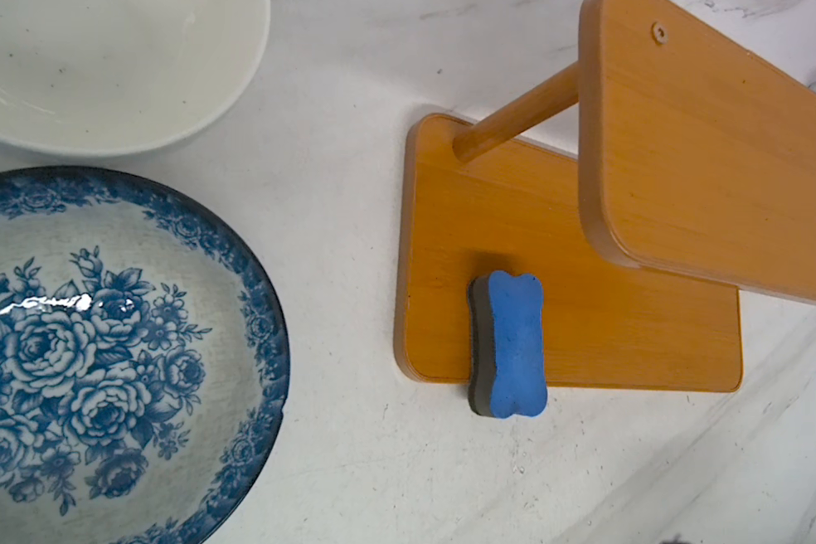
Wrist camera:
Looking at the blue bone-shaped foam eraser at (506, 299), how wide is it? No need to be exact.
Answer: 4cm
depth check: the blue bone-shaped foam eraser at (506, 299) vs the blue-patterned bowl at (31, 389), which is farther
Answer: the blue bone-shaped foam eraser
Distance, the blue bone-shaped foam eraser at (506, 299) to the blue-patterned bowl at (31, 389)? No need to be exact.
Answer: 20cm
